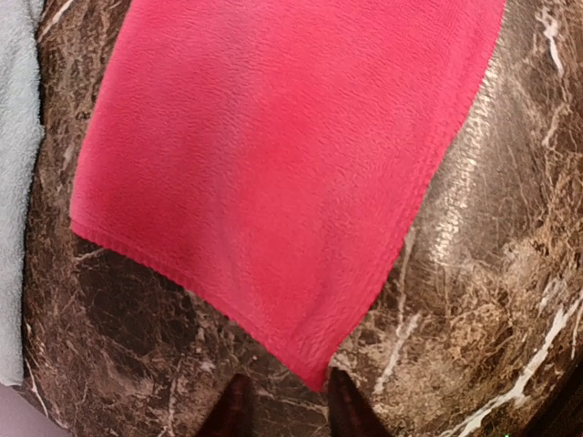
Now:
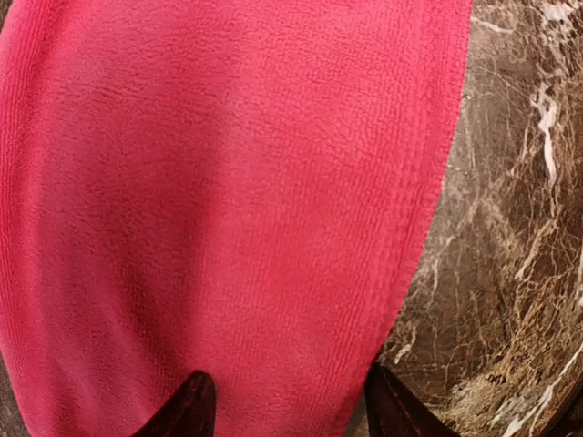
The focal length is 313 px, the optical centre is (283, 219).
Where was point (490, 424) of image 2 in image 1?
[538, 309]
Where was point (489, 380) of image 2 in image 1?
[534, 247]
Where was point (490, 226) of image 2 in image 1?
[516, 96]
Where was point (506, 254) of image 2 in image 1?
[532, 121]
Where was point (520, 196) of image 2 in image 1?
[536, 79]
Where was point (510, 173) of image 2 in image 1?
[525, 61]
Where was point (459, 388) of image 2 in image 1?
[509, 248]
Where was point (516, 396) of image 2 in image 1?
[559, 277]
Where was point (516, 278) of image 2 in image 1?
[544, 144]
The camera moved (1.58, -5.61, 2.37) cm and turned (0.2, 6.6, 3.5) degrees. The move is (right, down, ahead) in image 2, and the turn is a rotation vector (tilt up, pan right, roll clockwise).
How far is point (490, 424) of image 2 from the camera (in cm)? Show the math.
Same point in image 1: (538, 309)
Lens distortion: too large to triangulate
Estimated depth ≈ 9.7 cm
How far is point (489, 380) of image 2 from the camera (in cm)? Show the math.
Same point in image 1: (534, 247)
Lens distortion: too large to triangulate
Estimated depth ≈ 9.2 cm
